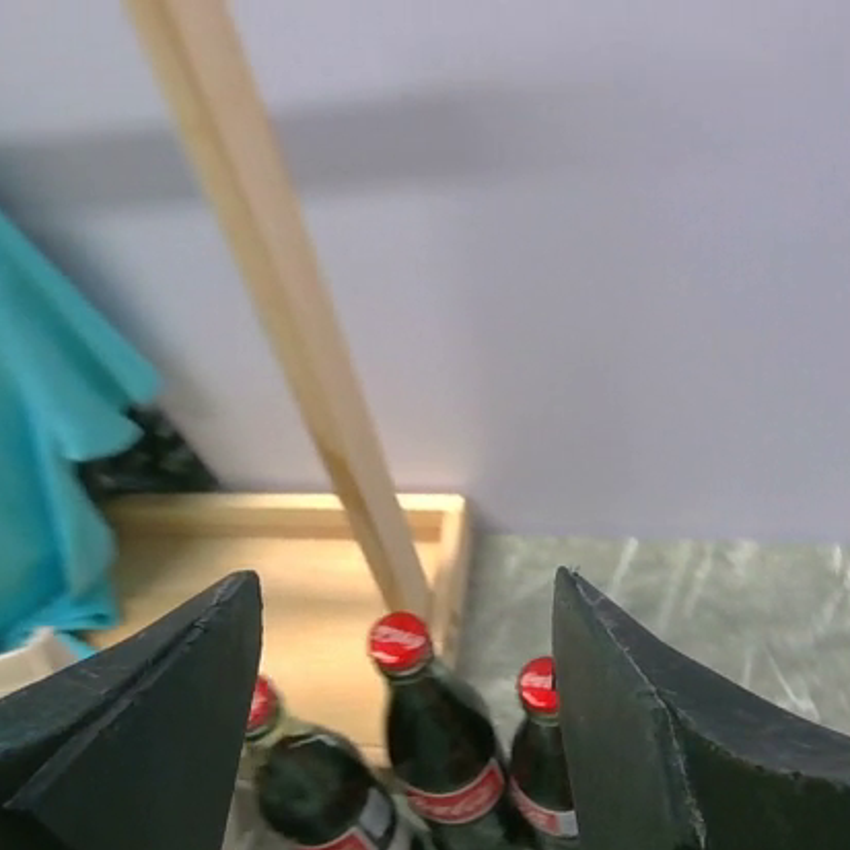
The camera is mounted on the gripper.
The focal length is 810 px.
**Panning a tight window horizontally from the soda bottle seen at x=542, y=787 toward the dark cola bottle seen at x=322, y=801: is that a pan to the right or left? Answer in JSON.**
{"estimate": "left"}

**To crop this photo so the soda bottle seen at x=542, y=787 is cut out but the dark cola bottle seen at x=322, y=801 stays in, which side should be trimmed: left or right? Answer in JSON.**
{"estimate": "right"}

